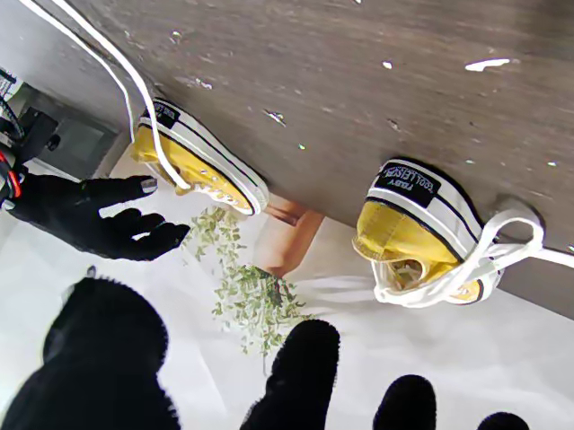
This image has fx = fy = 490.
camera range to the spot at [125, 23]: 367 millimeters.
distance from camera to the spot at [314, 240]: 678 millimeters.
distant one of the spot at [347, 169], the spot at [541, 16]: The spot at [347, 169].
